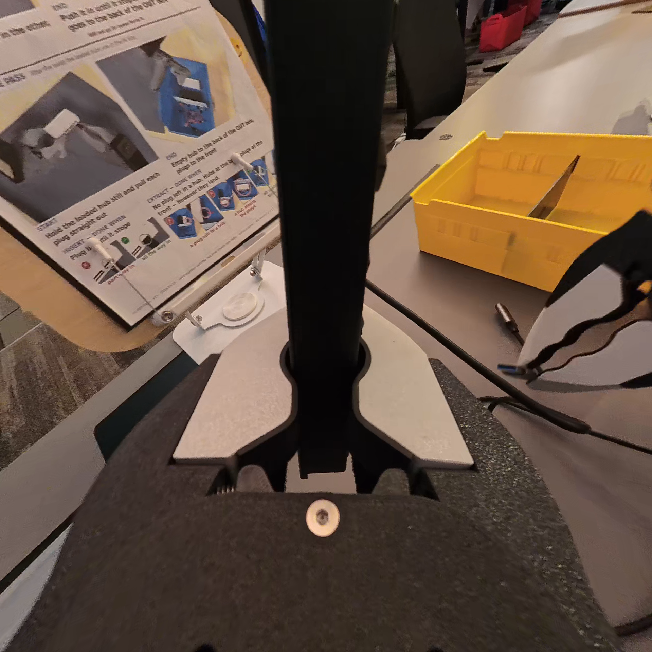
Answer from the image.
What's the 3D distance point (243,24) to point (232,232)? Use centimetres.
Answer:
68.4 cm
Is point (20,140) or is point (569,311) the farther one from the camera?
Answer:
point (20,140)
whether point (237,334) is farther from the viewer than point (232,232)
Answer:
yes
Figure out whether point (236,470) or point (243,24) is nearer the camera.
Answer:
point (236,470)
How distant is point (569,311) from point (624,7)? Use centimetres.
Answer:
182.1 cm
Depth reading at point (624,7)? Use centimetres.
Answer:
107.2 cm
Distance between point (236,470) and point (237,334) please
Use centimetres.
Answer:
39.9 cm
